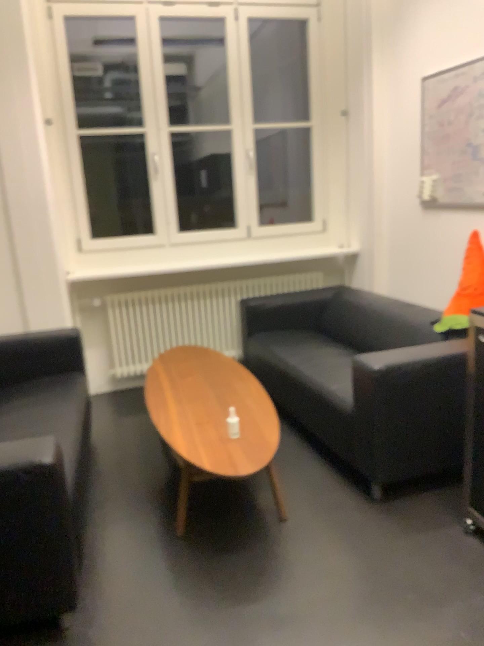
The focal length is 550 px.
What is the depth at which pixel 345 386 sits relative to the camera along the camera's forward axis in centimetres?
260

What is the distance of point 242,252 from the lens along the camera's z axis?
4.12m

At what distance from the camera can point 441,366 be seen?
7.63 feet

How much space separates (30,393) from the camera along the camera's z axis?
2.80m

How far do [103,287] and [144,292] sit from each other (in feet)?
0.93

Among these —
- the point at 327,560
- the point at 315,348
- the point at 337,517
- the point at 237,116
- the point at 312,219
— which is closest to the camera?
the point at 327,560

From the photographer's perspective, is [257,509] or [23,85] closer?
[257,509]

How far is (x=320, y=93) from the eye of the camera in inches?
163

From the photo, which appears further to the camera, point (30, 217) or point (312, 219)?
point (312, 219)

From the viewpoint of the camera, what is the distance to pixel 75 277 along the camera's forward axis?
364cm

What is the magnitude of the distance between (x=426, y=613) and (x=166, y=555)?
96cm

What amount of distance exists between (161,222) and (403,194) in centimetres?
170

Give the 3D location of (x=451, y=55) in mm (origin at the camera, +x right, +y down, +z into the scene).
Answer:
(1076, -1331, 2789)

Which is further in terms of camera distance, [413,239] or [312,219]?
[312,219]

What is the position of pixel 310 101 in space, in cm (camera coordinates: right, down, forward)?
(53, -166, 421)

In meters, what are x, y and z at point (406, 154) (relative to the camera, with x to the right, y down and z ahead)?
(1.00, -0.98, 3.30)

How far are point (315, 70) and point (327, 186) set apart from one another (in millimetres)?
875

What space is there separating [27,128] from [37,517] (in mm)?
2330

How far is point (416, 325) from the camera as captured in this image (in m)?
2.98

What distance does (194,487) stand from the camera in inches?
102

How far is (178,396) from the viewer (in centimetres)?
271

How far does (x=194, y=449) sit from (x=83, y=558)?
577 millimetres

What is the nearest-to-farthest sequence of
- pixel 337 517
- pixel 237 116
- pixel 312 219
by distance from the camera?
pixel 337 517
pixel 237 116
pixel 312 219
